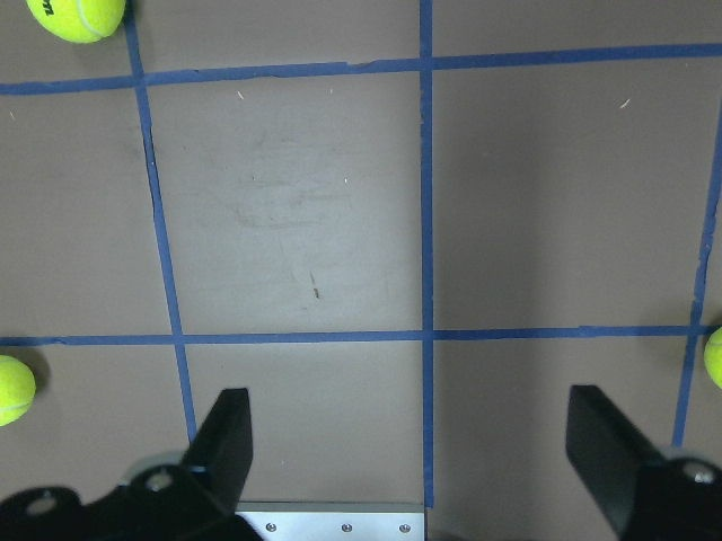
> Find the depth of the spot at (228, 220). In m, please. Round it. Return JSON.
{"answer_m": 0.47}
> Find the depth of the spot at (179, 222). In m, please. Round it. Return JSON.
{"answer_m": 0.47}
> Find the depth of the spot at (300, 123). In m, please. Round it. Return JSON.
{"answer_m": 0.44}
